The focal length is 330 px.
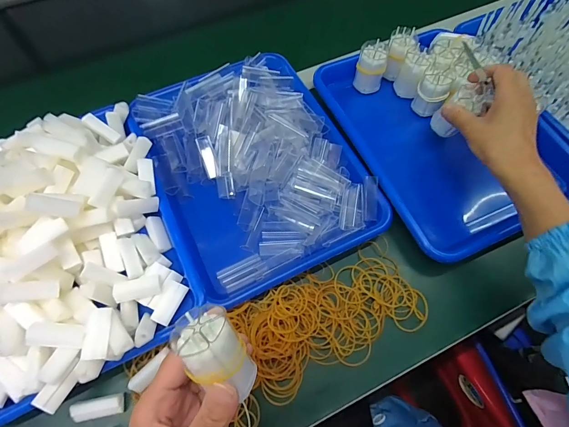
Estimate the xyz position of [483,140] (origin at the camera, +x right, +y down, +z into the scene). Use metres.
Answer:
(0.210, -0.077, 0.350)

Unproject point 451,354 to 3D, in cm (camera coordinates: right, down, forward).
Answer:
(31.7, 26.8, 62.9)

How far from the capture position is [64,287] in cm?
35.3

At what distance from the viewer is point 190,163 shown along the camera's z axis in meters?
0.439

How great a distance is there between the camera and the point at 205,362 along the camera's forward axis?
205 millimetres

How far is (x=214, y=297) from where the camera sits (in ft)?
1.178

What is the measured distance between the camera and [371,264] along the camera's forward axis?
399 millimetres

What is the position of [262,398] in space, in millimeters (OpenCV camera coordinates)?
(-22, 187, 336)

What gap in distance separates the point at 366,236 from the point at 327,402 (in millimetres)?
182

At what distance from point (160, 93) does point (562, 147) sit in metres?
0.556

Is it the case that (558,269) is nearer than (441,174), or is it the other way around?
(558,269)

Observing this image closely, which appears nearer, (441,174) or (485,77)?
(485,77)

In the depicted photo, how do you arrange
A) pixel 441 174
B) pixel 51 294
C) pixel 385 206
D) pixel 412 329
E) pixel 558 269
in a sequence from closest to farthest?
pixel 558 269 → pixel 51 294 → pixel 412 329 → pixel 385 206 → pixel 441 174

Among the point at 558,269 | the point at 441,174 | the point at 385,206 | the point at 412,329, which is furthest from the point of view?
the point at 441,174

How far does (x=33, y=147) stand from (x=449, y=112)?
1.568 feet

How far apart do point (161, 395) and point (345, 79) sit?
1.522ft

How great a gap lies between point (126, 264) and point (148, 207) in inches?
3.08

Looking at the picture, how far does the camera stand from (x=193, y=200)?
1.417 feet

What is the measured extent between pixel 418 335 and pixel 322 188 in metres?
0.204

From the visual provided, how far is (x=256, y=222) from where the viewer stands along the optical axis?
40.4 cm

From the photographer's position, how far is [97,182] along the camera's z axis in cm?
36.9

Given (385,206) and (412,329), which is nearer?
(412,329)

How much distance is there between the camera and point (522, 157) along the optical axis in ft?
1.068
